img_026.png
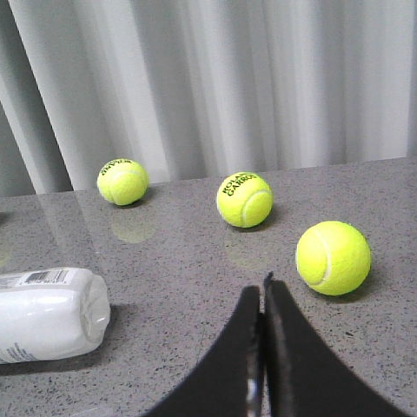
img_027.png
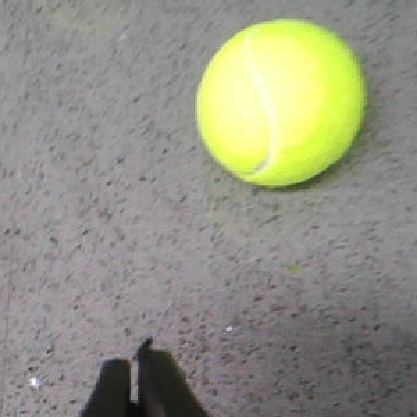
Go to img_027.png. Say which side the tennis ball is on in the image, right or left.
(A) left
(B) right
B
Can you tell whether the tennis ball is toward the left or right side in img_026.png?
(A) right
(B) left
A
